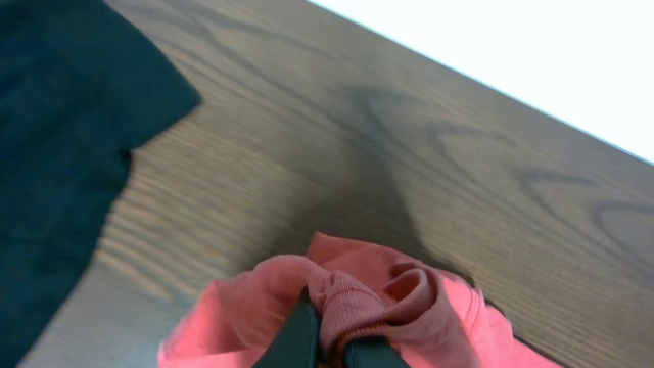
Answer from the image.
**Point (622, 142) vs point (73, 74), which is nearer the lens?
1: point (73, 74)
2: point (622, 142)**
1

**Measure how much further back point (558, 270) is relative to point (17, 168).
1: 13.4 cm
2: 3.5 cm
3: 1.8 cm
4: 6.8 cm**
4

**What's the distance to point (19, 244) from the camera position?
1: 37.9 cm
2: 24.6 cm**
2

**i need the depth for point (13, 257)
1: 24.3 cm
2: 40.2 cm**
1

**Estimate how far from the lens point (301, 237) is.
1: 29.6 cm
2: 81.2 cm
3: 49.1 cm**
1

